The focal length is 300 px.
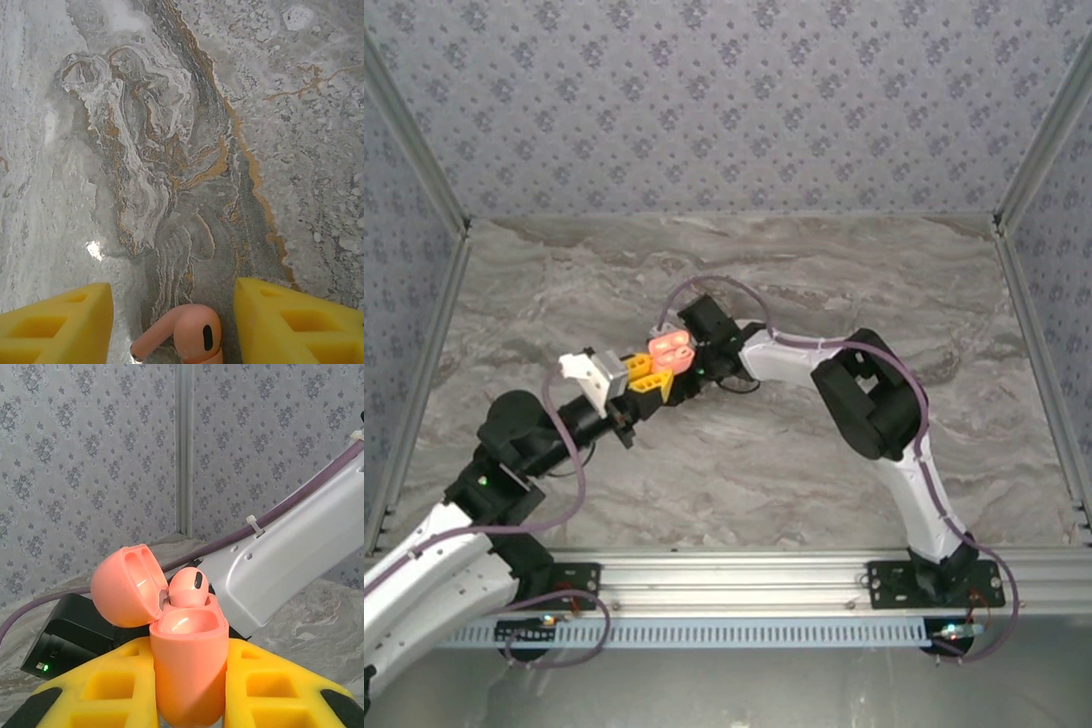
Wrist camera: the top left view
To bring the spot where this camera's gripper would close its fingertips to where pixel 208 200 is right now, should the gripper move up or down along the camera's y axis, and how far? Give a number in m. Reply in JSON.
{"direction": "up", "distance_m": 0.029}

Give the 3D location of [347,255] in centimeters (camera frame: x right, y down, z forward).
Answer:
(4.9, 2.2, 8.9)

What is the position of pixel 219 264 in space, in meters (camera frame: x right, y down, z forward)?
(0.013, 0.028, 0.101)

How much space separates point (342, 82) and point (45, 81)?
0.133m

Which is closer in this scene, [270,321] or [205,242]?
[270,321]

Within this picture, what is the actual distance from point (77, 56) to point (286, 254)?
5.10 inches

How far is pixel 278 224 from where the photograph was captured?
0.320 feet

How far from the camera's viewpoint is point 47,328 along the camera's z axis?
71mm

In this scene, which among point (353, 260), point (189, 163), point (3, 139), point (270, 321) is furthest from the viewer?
point (3, 139)

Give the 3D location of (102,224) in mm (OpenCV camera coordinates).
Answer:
(-32, 17, 119)

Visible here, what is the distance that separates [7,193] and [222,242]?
0.107 meters

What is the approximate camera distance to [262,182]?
10.2 cm

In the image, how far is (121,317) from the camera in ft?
0.354

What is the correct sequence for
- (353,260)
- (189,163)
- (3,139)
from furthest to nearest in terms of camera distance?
(3,139)
(189,163)
(353,260)

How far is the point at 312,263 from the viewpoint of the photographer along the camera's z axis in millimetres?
92

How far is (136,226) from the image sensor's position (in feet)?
0.374

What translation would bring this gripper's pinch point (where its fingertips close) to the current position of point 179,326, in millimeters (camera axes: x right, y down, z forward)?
(2, 7, -6)

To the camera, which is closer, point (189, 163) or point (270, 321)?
point (270, 321)

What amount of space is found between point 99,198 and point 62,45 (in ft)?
0.285

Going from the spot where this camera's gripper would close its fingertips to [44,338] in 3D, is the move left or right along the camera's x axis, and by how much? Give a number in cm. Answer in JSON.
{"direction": "left", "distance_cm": 2.5}

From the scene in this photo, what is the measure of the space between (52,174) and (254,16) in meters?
0.108

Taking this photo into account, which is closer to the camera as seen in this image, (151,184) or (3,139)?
(151,184)

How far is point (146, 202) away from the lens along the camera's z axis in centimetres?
11.5

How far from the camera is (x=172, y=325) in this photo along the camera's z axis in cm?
9.5

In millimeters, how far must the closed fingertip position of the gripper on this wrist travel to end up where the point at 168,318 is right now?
10

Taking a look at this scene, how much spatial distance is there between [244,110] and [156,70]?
0.043 m

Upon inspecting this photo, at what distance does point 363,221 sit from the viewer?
90 mm
